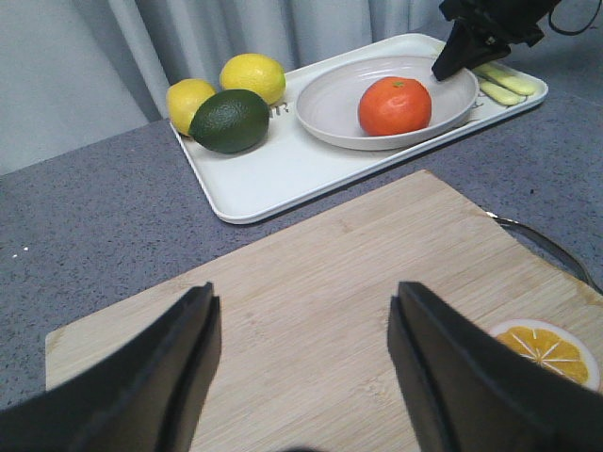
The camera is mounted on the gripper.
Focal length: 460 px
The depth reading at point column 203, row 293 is 0.109 m.
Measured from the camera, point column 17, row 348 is 0.345 m away.
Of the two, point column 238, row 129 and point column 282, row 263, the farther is point column 238, row 129.
